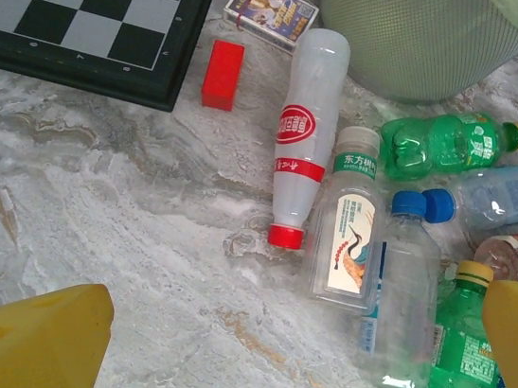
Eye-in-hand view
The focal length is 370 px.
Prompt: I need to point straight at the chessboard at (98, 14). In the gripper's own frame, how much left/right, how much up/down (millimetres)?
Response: Left: 180 mm, then up: 50 mm

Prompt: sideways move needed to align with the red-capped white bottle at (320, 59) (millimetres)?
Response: Right: 23 mm

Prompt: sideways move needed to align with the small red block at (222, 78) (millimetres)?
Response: Left: 69 mm

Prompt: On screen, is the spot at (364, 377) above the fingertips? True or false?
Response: False

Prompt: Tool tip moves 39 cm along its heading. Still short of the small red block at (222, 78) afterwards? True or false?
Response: False

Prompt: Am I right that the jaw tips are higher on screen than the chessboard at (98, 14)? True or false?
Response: False

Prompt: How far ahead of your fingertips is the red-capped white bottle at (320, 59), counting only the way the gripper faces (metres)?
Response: 0.283 m

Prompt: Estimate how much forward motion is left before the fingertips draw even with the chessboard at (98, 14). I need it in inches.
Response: 11.4 in

